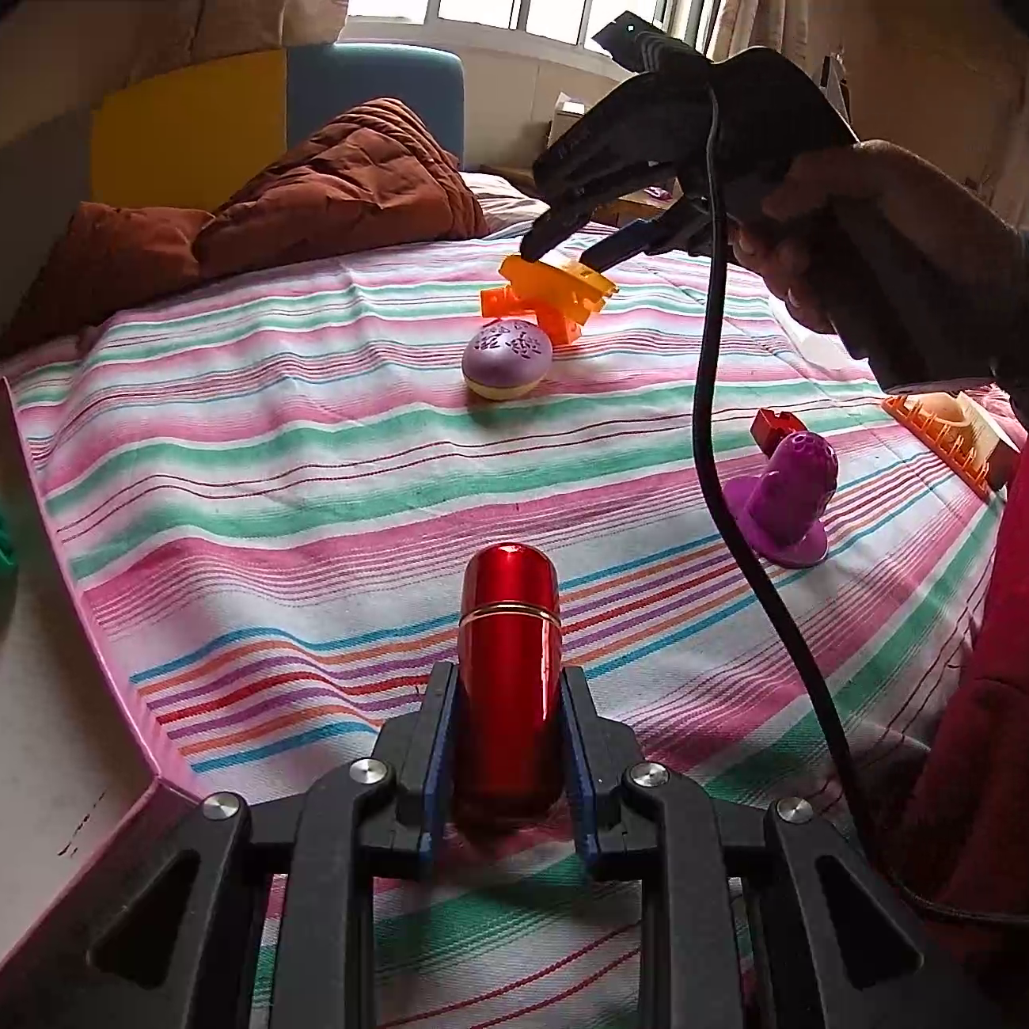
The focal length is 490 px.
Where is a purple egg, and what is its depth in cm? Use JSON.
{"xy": [510, 355], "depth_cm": 21.0}
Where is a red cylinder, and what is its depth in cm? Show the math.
Location: (510, 609)
Edge pixels: (462, 685), (559, 685)
Apparent size = 559 - 462 = 97 px
Actual size: about 2.2 cm
Depth = focal length * actual size / apparent size = 490 * 2.2 / 97 = 11.1 cm
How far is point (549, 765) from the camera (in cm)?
9.8
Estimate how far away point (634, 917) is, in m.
0.088
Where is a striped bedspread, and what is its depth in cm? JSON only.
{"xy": [272, 476], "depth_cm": 17.0}
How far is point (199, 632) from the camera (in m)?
0.115
